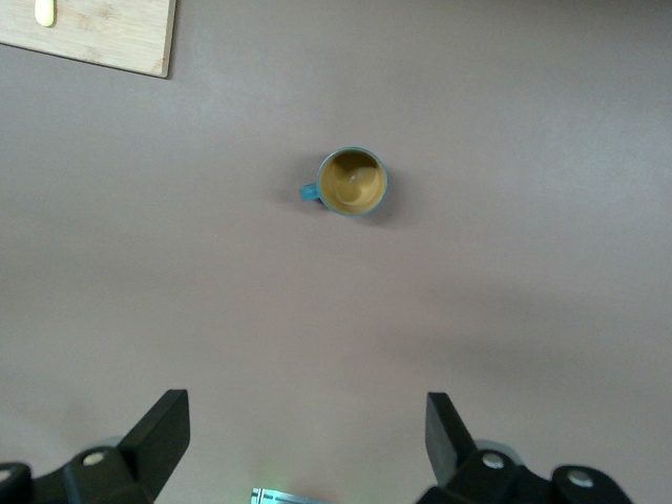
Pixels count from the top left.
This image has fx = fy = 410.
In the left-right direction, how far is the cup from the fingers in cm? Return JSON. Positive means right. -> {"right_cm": 3.2}
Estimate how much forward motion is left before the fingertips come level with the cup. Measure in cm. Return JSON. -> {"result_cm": 42.4}
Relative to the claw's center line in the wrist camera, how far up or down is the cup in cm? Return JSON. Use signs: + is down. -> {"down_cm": -10.6}
